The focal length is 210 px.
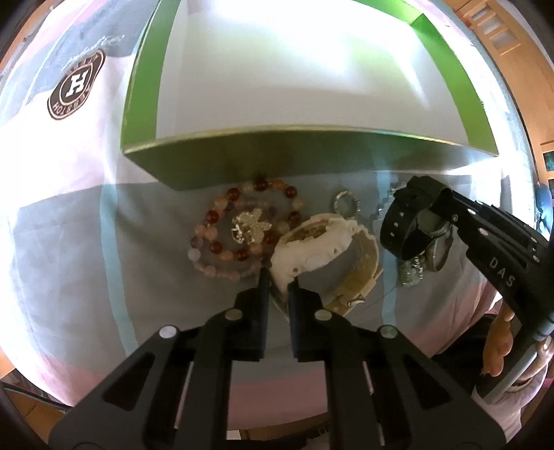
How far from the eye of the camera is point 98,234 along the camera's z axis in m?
0.108

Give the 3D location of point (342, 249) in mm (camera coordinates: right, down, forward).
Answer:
(32, 14, 101)

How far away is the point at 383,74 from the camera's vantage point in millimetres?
163

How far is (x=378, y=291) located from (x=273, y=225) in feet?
0.325

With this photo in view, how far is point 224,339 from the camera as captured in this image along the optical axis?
0.067 metres

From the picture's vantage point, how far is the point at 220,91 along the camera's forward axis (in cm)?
12.9

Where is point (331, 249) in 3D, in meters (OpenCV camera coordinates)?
(0.026, 0.014, 0.100)

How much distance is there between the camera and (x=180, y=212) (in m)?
0.121

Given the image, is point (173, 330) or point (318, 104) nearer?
point (173, 330)

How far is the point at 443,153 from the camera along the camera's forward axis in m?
0.104

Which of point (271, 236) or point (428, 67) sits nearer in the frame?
point (271, 236)

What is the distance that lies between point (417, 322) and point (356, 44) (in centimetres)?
29.3

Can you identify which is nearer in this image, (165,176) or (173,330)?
(173,330)

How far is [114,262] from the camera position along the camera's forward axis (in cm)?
10.9

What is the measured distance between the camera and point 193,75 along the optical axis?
124mm

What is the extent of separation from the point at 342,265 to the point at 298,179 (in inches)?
2.62

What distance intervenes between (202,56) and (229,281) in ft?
0.566

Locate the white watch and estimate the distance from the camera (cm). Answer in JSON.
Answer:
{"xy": [311, 248], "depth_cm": 10.2}
